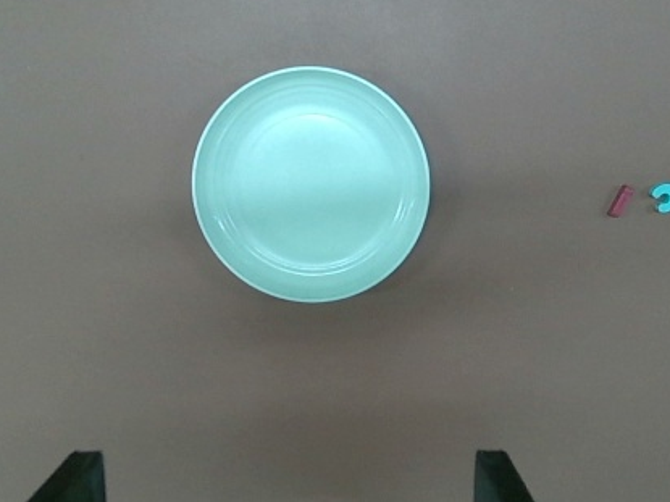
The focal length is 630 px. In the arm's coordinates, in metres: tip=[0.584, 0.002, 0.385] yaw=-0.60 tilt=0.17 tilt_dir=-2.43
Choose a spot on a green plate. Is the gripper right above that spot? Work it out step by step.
Green plate: pixel (312, 184)
Going straight down, the gripper lands at: (338, 187)
Gap right in the picture ≈ -0.022 m
Gap up in the picture ≈ 0.002 m
Picture right, in the arm's axes = (cos(yaw), sin(yaw)) = (cos(-0.60), sin(-0.60)) = (0.825, -0.565)
Picture up, in the arm's axes = (-sin(yaw), cos(yaw)) = (0.565, 0.825)
Move = gap right × picture right + gap up × picture up = -0.022 × (0.825, -0.565) + 0.002 × (0.565, 0.825) = (-0.017, 0.014) m
Target = tip + move = (0.584, 0.002) + (-0.017, 0.014) = (0.567, 0.016) m
Distance to move = √((-0.017)² + 0.014²) = 0.022 m
Lined up (within 0.02 m)? 0.022 ≥ 0.02, so no
